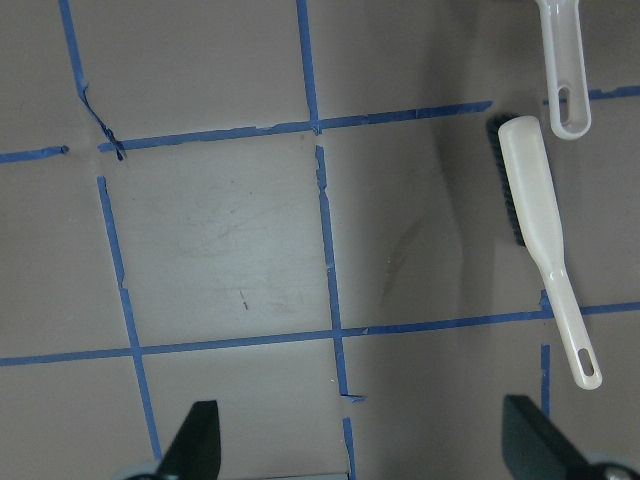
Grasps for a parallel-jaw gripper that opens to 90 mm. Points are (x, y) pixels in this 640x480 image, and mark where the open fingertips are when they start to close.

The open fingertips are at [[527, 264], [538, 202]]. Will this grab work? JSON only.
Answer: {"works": false, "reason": "too_narrow"}

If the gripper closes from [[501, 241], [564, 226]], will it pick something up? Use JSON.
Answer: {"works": true}

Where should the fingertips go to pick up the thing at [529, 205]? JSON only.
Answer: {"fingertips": [[512, 258], [567, 229]]}

